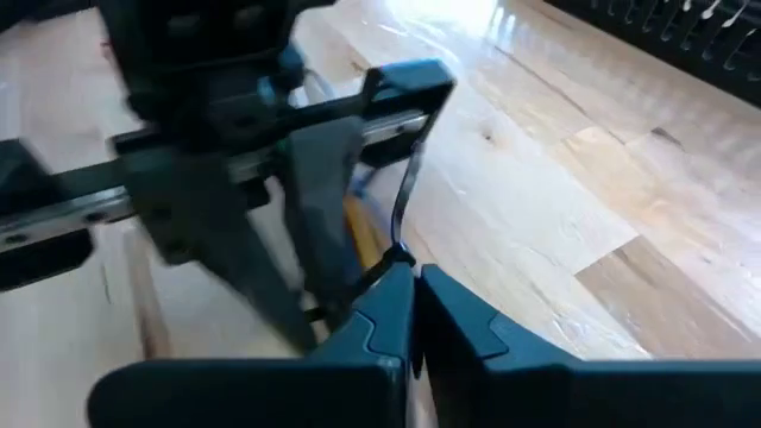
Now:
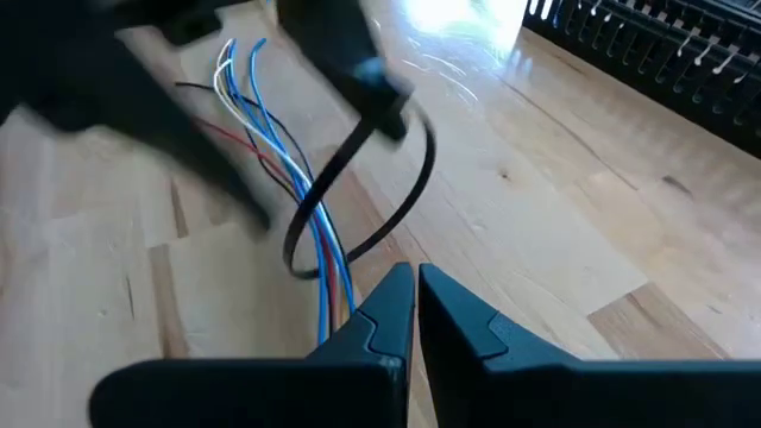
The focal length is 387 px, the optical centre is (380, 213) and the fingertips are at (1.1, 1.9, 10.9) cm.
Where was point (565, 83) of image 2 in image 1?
[550, 39]
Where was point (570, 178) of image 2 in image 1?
[556, 137]
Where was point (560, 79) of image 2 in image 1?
[545, 35]
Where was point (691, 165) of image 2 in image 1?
[681, 116]
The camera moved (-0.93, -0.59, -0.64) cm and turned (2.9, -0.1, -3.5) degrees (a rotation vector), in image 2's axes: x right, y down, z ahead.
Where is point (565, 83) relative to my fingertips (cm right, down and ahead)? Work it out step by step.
In image 1: (550, 39)
Lens distortion: small
Without the rotation = (550, 39) rotated by (-2.9, 0.1, 3.5) degrees = (557, 72)
Parallax in y = 72 - 83 = -11 px
Pixels from centre = 72 - 213 = -141 px
Depth = (focal length * move down - pixels from centre * move ahead) / parallax = (387 * (-0.59) - (-141) * (-0.64)) / (-11) = (-228.33 - 90.24) / (-11) = -318.57 / (-11) = 29.0 cm
Right of the camera = (x - centre x) * depth / focal length = (565 - 380) * 29.0 / 387 = 13.9 cm
Down from the camera = (y - centre y) * depth / focal length = (83 - 213) * 29.0 / 387 = -9.7 cm
Offset = (right, down, depth) - fingertips = (13.9, -9.7, 29.0) - (1.1, 1.9, 10.9) = (12.8, -11.6, 18.1) cm
Between the fingers? no
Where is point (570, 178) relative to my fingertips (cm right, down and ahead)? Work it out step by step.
In image 1: (556, 137)
Lens distortion: small
Without the rotation = (556, 137) rotated by (-2.9, 0.1, 3.5) degrees = (559, 168)
Parallax in x = 559 - 570 = -11 px
Pixels from centre = 559 - 380 = 179 px
Depth = (focal length * move right - pixels from centre * move ahead) / parallax = (387 * (-0.93) - 179 * (-0.64)) / (-11) = (-359.91 - (-114.56)) / (-11) = -245.35 / (-11) = 22.3 cm
Right of the camera = (x - centre x) * depth / focal length = (570 - 380) * 22.3 / 387 = 10.9 cm
Down from the camera = (y - centre y) * depth / focal length = (178 - 213) * 22.3 / 387 = -2.0 cm
Offset = (right, down, depth) - fingertips = (10.9, -2.0, 22.3) - (1.1, 1.9, 10.9) = (9.8, -3.9, 11.4) cm
Between the fingers? no
